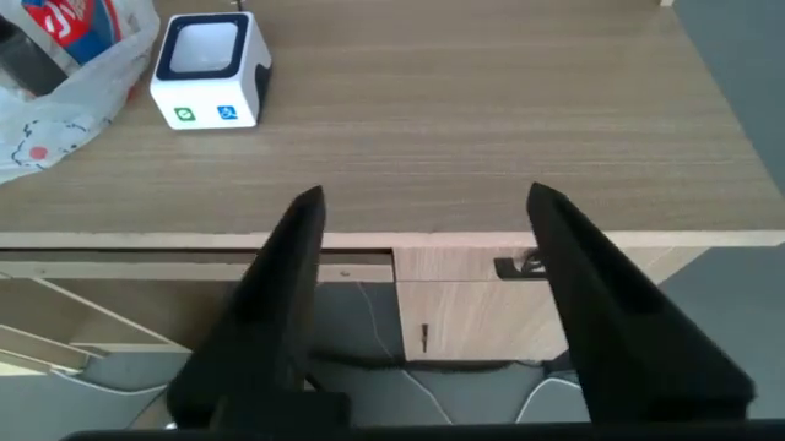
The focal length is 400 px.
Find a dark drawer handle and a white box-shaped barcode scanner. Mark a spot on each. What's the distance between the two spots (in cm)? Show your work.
Dark drawer handle: pixel (521, 265), depth: about 43.6 cm
White box-shaped barcode scanner: pixel (209, 79), depth: about 39.5 cm
Gap in the image plane: about 37.4 cm
Depth gap = 43.6 - 39.5 = 4.1 cm
Distance = sqrt(gap in the image plane^2 + depth gap^2) = sqrt(37.4^2 + 4.1^2) = 37.6 cm
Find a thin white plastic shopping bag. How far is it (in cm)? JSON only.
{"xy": [63, 110], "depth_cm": 39.5}
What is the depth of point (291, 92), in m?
0.47
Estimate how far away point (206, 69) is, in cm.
40.5
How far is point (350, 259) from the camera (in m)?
0.45
